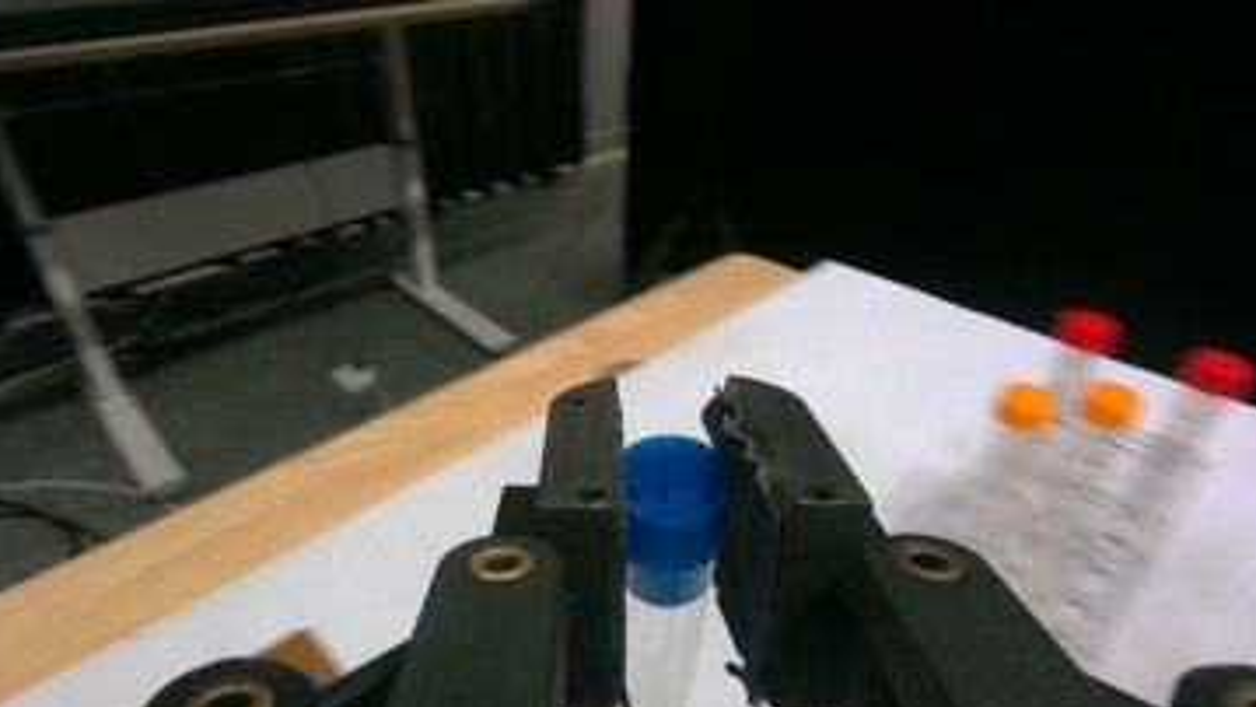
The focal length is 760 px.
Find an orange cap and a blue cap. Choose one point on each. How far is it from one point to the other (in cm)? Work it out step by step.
Orange cap: pixel (1026, 404), depth: about 30.1 cm
Blue cap: pixel (673, 474), depth: about 8.9 cm
Difference across the image: about 16.2 cm
Depth difference = 30.1 - 8.9 = 21.2 cm
Total distance = sqrt(difference across the image^2 + depth difference^2) = sqrt(16.2^2 + 21.2^2) = 26.7 cm
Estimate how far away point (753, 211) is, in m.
1.40
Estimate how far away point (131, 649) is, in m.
0.35
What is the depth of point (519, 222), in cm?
236.3
